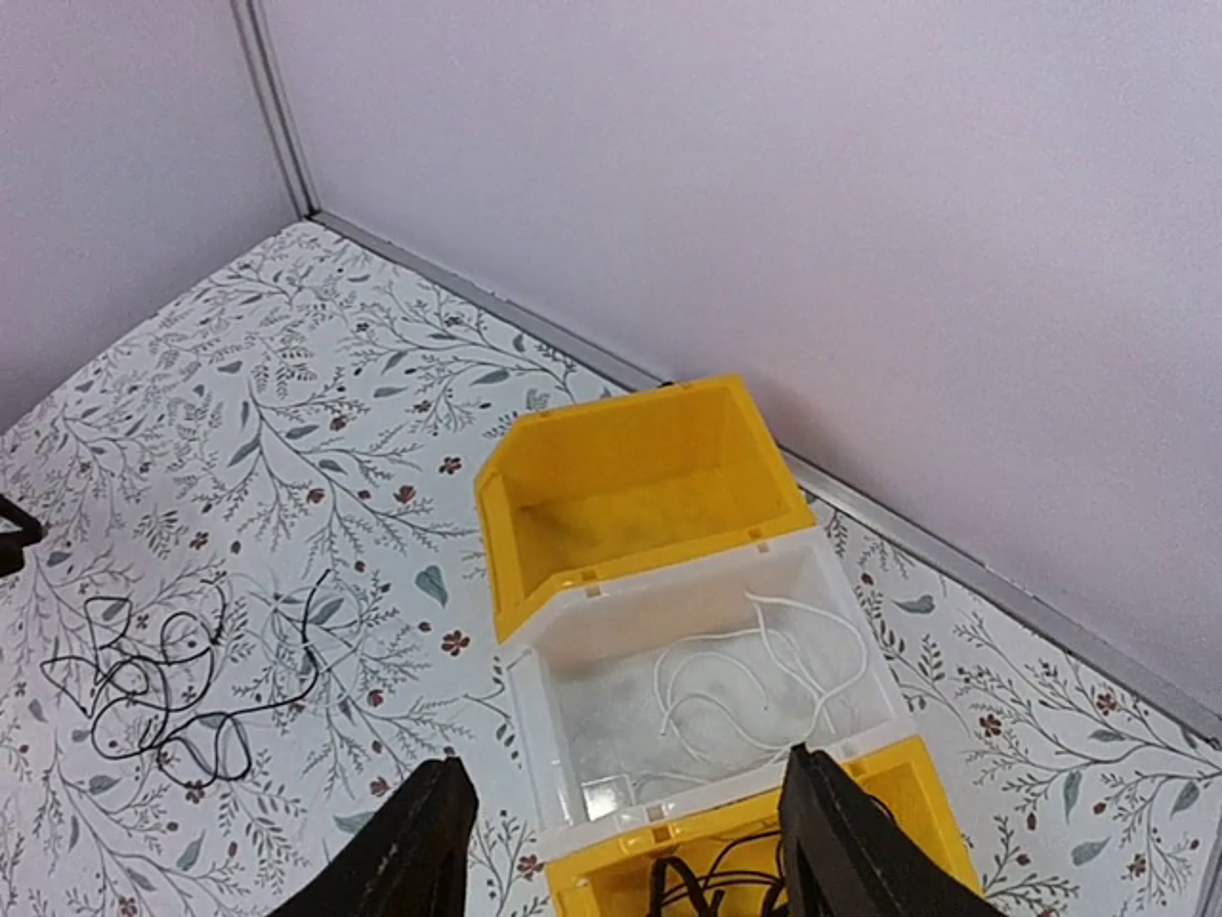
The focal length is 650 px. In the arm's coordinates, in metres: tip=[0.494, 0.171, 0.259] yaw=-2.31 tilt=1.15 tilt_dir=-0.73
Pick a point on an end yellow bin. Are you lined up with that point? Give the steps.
End yellow bin: at (669, 476)
Going straight down, the gripper lands at: (636, 878)
Offset right in the image ≈ 0.031 m
Offset up in the image ≈ 0.257 m
Image right, in the arm's axes = (cos(yaw), sin(yaw)) = (cos(-2.31), sin(-2.31)) = (-0.674, -0.739)
Image up, in the arm's axes = (-sin(yaw), cos(yaw)) = (0.739, -0.674)
Move = offset right × image right + offset up × image up = 0.031 × (-0.674, -0.739) + 0.257 × (0.739, -0.674) = (0.169, -0.196) m
New position = tip + move = (0.494, 0.171) + (0.169, -0.196) = (0.663, -0.025) m
Distance to move = √(0.169² + (-0.196)²) = 0.259 m
Lined up (within 0.02 m)? 0.259 ≥ 0.02, so no
